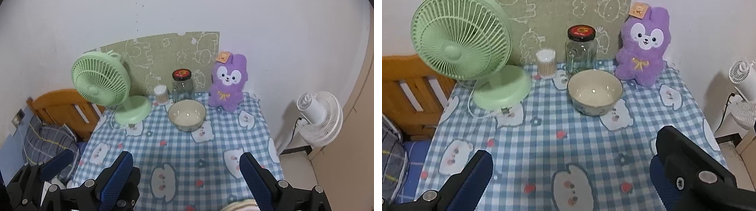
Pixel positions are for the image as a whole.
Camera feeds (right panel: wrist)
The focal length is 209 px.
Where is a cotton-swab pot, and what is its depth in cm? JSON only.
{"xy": [546, 63], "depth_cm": 55.7}
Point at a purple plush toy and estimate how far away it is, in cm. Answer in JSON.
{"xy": [642, 47], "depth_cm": 51.3}
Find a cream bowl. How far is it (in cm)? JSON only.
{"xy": [595, 92], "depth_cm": 51.2}
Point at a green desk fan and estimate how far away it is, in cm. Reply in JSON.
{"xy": [466, 47], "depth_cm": 33.4}
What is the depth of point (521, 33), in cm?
57.3
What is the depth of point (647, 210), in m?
0.33
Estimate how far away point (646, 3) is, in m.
0.53
